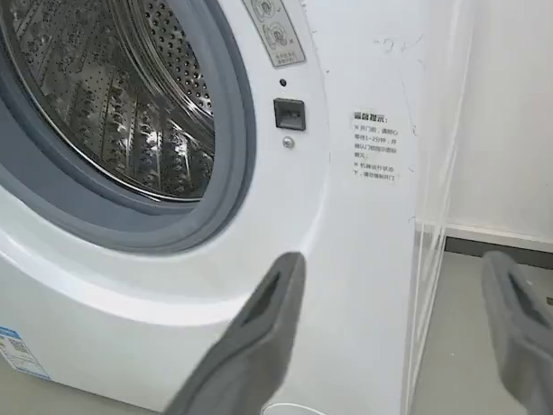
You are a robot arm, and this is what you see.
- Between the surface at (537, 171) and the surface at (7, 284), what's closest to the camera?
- The surface at (7, 284).
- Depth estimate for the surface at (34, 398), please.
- 0.760 m.
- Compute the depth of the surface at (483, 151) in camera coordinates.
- 0.793 m.
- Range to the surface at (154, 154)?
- 0.711 m.
